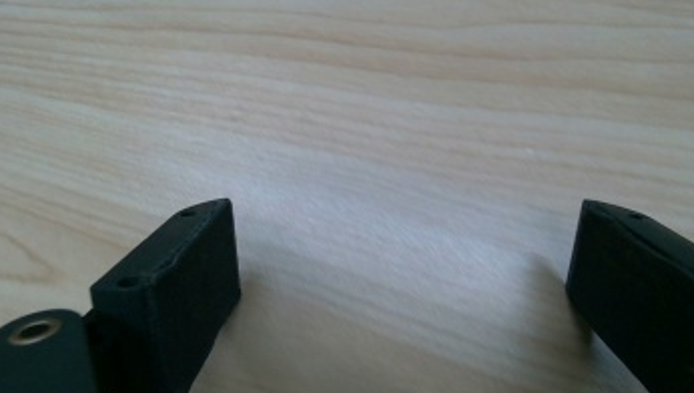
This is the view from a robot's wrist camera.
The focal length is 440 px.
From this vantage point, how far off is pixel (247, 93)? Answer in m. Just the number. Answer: 0.133
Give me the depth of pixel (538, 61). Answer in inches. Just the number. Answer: 5.4
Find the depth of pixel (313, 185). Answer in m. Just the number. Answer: 0.118
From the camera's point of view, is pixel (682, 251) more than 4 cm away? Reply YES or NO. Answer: YES
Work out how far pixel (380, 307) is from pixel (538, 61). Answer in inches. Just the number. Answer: 3.7
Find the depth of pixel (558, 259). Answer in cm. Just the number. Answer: 10.6
